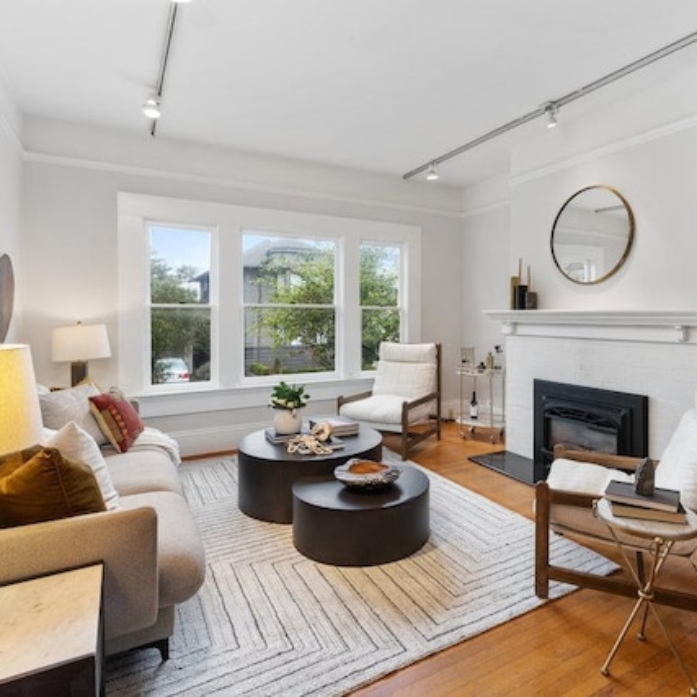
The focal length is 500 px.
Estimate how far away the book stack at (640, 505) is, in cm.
177.6
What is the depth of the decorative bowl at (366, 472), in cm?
275.8
